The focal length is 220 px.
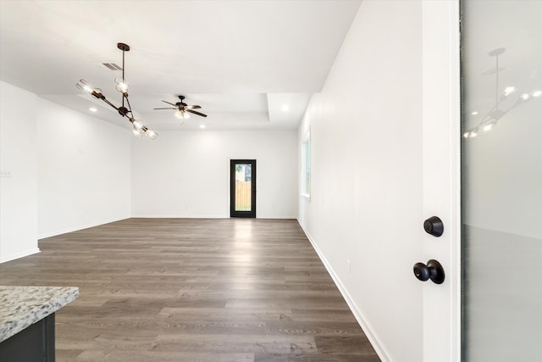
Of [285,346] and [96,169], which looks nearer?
[285,346]

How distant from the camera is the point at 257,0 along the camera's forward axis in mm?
1902

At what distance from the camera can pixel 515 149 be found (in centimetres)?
58

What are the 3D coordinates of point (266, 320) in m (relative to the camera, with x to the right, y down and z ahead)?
(-0.04, 1.24, 2.00)

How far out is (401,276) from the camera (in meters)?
1.31

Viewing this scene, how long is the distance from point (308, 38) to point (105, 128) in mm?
6734

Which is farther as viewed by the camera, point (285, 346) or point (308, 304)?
point (308, 304)

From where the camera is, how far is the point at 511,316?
0.61m

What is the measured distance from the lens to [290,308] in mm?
2191

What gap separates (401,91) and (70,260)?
4.81 m

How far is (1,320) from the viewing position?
507 mm

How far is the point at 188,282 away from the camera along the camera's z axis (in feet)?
9.03

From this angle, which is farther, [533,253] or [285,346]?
[285,346]

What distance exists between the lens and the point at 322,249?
3510 mm

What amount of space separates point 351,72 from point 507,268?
2.06 m

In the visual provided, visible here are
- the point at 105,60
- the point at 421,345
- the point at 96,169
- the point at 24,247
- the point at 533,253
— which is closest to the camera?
the point at 533,253

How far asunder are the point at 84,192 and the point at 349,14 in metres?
7.04

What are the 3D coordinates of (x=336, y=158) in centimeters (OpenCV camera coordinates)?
(78, -26, 267)

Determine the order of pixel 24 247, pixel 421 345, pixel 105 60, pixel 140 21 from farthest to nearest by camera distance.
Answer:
pixel 24 247
pixel 105 60
pixel 140 21
pixel 421 345

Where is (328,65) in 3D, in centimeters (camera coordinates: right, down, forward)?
(75, -151, 295)

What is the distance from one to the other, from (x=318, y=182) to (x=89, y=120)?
6312mm

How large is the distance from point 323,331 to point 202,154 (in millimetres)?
6776

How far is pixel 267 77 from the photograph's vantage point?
328cm
